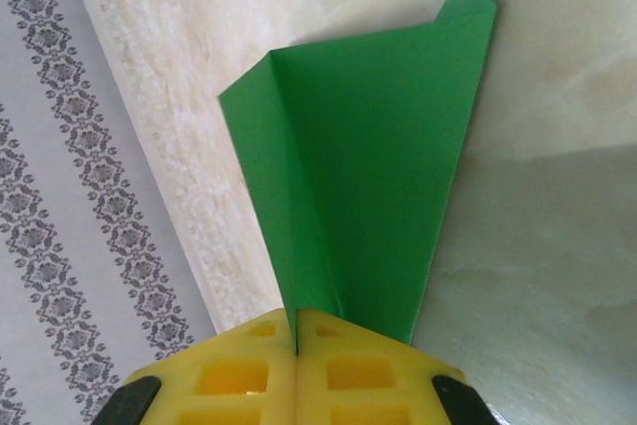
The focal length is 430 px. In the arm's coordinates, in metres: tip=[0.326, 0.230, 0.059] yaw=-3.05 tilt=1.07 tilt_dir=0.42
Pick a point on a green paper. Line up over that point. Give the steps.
Green paper: pixel (347, 127)
Spot straight below the gripper: (453, 242)
Error right in the picture: about -0.034 m
Error up in the picture: about 0.019 m
Picture right, in the arm's axes = (cos(yaw), sin(yaw)) = (cos(-3.05), sin(-3.05)) = (-0.996, -0.091)
Picture up, in the arm's axes = (-sin(yaw), cos(yaw)) = (0.091, -0.996)
Move = error right * picture right + error up * picture up = -0.034 * (-0.996, -0.091) + 0.019 * (0.091, -0.996) = (0.036, -0.016) m
New position = tip + move = (0.326, 0.230) + (0.036, -0.016) = (0.362, 0.214) m
Length of the move = sqrt(0.036^2 + (-0.016)^2) = 0.039 m
Lined up before moving (within 0.02 m)? 0.039 >= 0.02, so no
